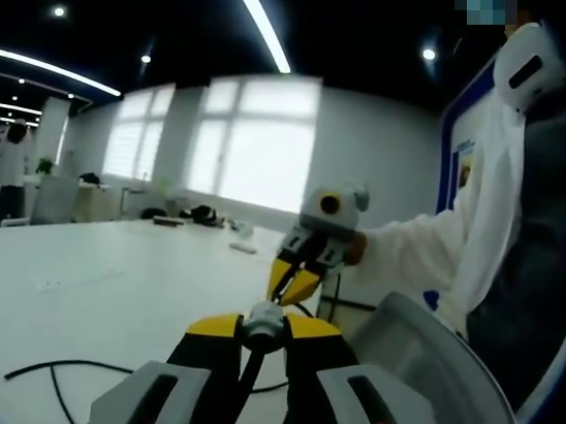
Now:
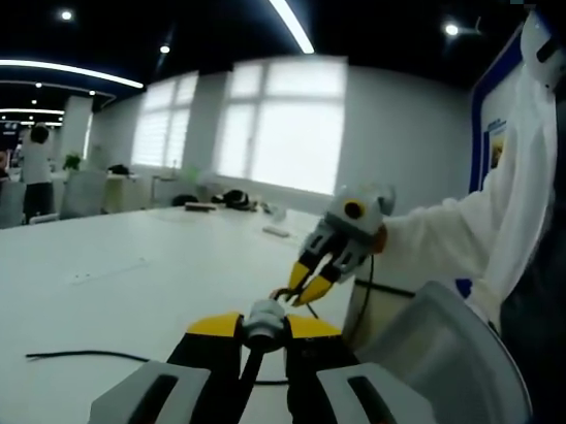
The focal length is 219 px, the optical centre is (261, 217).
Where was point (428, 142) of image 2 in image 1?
[397, 163]
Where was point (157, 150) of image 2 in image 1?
[129, 161]
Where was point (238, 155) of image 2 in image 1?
[208, 171]
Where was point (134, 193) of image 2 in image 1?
[104, 203]
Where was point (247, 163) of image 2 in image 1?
[216, 179]
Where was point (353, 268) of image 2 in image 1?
moved
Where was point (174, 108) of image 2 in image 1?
[148, 120]
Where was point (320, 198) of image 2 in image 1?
[287, 216]
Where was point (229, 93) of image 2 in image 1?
[204, 108]
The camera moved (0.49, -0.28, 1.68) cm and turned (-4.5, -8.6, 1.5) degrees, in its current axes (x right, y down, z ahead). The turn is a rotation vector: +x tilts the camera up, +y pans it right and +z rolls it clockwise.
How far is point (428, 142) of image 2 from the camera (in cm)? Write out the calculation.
In image 1: (397, 163)
Lens distortion: too large to triangulate
Estimated depth ≈ 176.1 cm
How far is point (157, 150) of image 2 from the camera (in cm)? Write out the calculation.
In image 1: (129, 161)
Lens distortion: too large to triangulate
Estimated depth ≈ 334.5 cm
